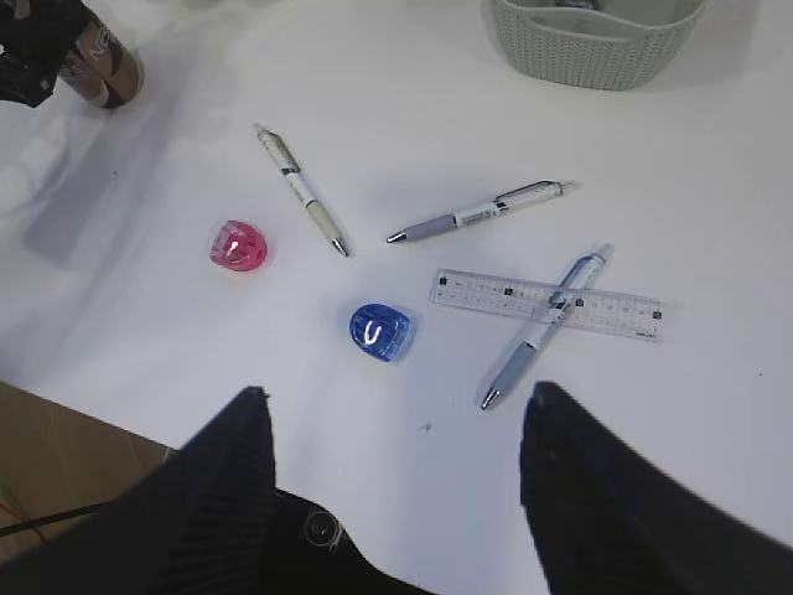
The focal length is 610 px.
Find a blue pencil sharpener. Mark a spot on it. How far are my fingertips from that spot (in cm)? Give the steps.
Where the fingertips would meet: at (393, 402), depth: about 12.1 cm
Blue pencil sharpener: at (378, 327), depth: about 43.4 cm
Forward = object depth - fingertip depth = 43.4 - 12.1 = 31.3 cm
Right of the fingertips: about -1.3 cm
Down from the fingertips: about 1.3 cm
Straight-line distance = sqrt(forward^2 + right^2 + down^2) = sqrt(31.3^2 + (-1.3)^2 + 1.3^2) = 31.4 cm
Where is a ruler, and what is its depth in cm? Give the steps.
Location: (623, 315)
Opposite edges: (433, 284), (662, 321)
Size in pixels = sqrt((662 - 433)^2 + (321 - 284)^2) = 232 px
Real size: about 16.1 cm
Distance = focal length * real size / size in pixels = 610 * 16.1 / 232 = 42.3 cm
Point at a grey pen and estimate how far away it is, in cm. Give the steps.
Location: (587, 267)
Opposite edges: (481, 408), (604, 245)
Size in pixels = sqrt((604 - 481)^2 + (408 - 245)^2) = 204 px
Real size: about 14.9 cm
Distance = focal length * real size / size in pixels = 610 * 14.9 / 204 = 44.6 cm
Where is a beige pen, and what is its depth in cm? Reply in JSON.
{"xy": [274, 143], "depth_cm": 51.0}
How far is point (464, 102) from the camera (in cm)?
50.3
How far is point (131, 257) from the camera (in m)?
0.512
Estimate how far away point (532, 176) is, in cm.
47.2
